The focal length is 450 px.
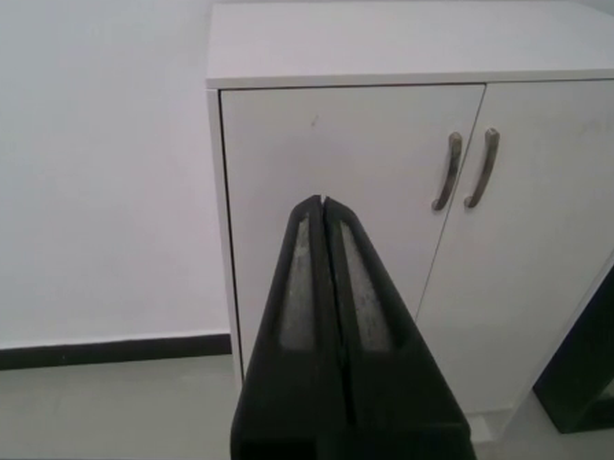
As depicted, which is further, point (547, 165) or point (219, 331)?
point (219, 331)

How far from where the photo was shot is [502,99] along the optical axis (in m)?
0.41

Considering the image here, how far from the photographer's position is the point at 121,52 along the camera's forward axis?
0.58m

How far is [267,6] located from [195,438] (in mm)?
769

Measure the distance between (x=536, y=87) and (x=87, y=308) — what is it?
82.8cm

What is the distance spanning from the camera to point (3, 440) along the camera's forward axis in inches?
32.88

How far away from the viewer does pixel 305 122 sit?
15.49 inches

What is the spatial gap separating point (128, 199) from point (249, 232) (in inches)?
13.87

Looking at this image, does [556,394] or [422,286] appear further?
[556,394]

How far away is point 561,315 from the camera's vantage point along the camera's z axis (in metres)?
0.64

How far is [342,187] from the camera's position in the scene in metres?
0.45

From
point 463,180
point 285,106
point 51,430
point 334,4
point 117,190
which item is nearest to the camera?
point 285,106

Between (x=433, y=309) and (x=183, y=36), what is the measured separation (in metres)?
0.48

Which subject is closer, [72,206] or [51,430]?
[72,206]

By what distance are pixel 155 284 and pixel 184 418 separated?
0.917 ft

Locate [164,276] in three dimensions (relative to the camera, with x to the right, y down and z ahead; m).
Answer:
(-0.270, 0.088, 0.837)

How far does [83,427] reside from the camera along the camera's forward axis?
860 mm

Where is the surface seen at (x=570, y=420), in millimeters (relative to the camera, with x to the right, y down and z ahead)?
(499, 362, 868)

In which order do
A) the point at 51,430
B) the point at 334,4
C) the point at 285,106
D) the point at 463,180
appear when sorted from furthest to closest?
1. the point at 51,430
2. the point at 334,4
3. the point at 463,180
4. the point at 285,106

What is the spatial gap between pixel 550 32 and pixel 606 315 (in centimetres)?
50.0

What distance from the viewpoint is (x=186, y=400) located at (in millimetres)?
912

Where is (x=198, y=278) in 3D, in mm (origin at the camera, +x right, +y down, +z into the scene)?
(-208, 92, 850)

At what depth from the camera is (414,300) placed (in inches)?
22.76
